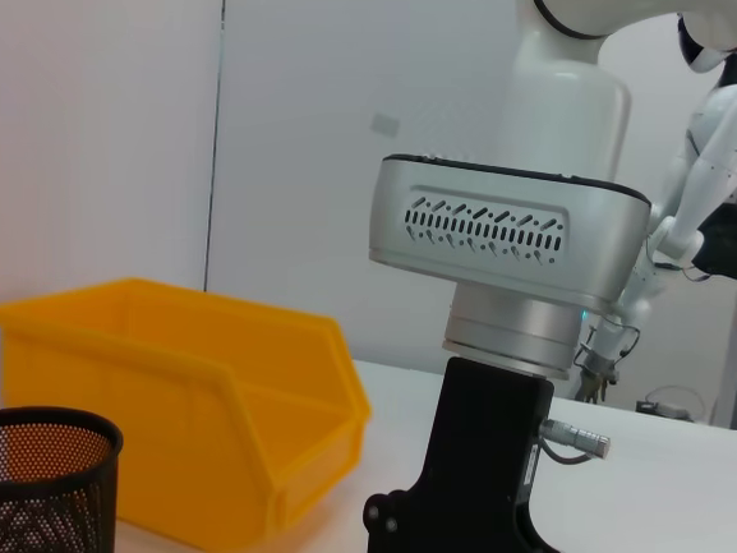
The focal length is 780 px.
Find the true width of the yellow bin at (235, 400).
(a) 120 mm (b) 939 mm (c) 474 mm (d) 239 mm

(d)

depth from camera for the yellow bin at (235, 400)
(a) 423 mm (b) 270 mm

(a)

